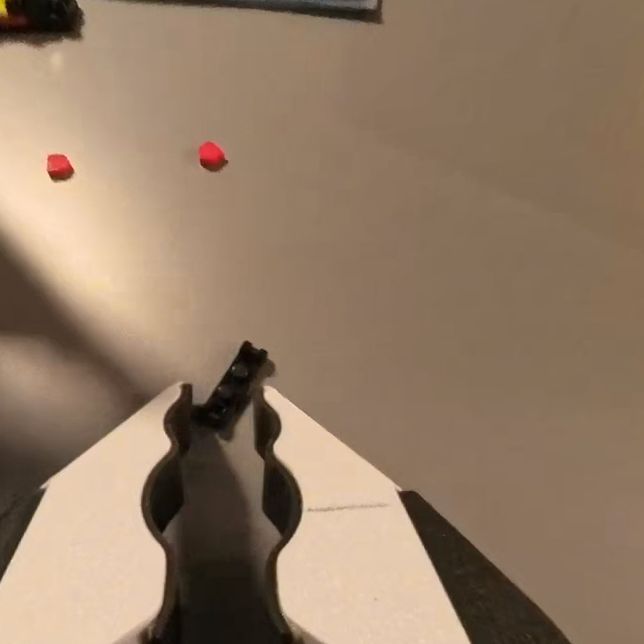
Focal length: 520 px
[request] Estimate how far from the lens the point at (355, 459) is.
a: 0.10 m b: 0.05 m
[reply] a
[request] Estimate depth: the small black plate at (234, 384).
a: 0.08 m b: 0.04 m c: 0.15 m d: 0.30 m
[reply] c
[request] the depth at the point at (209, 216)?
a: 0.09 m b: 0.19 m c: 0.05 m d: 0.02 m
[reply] b
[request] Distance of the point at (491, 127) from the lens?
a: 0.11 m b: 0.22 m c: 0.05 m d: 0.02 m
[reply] b
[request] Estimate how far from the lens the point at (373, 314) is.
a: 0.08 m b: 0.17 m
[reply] b
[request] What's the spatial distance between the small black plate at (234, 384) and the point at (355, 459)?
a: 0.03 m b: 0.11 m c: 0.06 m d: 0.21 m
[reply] c
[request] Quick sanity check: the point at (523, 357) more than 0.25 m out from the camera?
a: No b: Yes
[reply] a
